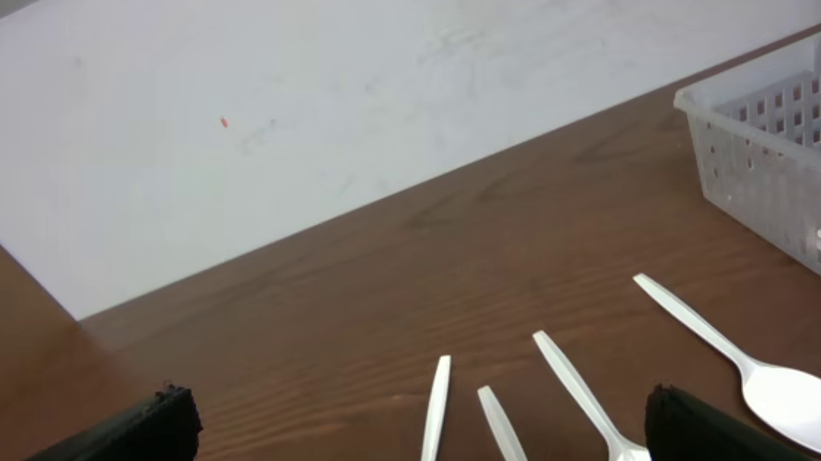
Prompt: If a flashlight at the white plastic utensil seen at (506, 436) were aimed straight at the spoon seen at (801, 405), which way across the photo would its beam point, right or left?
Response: Right.

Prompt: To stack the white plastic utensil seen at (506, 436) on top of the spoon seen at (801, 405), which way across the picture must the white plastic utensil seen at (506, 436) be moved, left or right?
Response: Right.

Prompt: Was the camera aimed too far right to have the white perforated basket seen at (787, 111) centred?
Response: No.

